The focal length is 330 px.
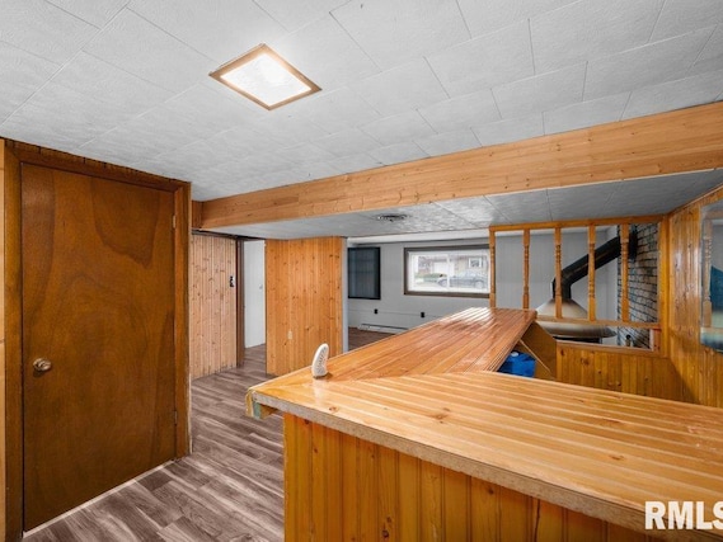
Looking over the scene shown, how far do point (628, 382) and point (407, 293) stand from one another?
4958 mm

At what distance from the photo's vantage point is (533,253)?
262 inches

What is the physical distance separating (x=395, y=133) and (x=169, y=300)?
86.0 inches

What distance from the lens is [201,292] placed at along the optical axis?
4.77 m

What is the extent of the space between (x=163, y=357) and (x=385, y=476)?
2300 mm

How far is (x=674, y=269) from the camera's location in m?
3.04

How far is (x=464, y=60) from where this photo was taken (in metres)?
1.24

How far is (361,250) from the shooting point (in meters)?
8.66

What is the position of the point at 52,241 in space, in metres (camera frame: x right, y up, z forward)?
(-1.92, 0.18, 2.05)

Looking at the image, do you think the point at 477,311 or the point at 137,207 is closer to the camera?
the point at 137,207

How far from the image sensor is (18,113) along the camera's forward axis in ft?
5.21

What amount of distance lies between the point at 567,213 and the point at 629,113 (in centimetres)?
162

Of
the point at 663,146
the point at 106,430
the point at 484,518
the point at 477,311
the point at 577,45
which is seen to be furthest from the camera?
the point at 477,311

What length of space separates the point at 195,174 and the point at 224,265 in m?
2.72

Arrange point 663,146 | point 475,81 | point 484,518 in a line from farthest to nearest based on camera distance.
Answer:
point 663,146
point 475,81
point 484,518

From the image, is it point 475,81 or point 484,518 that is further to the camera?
point 475,81

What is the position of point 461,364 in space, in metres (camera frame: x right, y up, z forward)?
(0.49, -0.46, 1.63)

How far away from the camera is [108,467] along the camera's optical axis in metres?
2.33

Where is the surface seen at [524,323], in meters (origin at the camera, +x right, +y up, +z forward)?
(1.38, -0.44, 2.83)

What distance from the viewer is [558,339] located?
158 inches

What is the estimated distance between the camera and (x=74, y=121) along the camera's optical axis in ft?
5.53

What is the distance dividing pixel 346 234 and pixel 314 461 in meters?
3.50

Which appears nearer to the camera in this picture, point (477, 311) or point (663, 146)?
point (663, 146)
